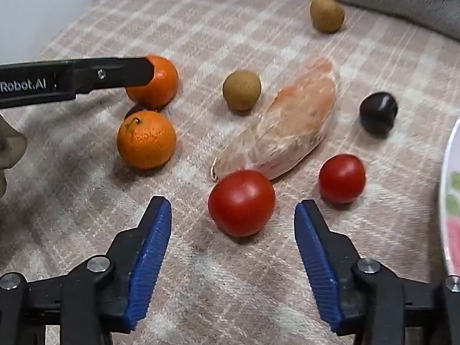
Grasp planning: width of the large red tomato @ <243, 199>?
3.2cm
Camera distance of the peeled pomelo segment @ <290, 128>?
15.5cm
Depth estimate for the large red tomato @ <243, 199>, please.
13.6cm
